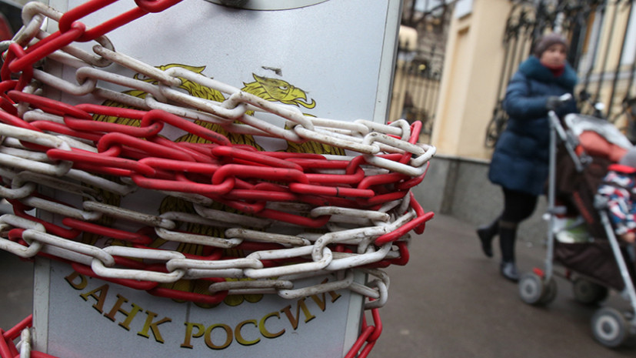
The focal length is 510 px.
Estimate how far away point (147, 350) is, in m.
0.722
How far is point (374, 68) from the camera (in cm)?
74.8
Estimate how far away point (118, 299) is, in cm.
71.1
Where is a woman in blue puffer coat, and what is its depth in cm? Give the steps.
Position in the image: (527, 142)
Endpoints: (501, 273), (554, 34)
Span in pixels = √((554 − 501)² + (273 − 34)²) = 245 px
True span ≈ 141.5 cm
Depth = focal length × true span ÷ span in pixels = 510 × 141.5 ÷ 245 = 294.6 cm
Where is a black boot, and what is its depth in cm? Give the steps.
Position in the image: (507, 249)
Endpoints: (506, 220), (511, 280)
Span in pixels = √((511 − 506)² + (280 − 220)²) = 60 px
True span ≈ 36.0 cm
Depth = focal length × true span ÷ span in pixels = 510 × 36.0 ÷ 60 = 306.0 cm
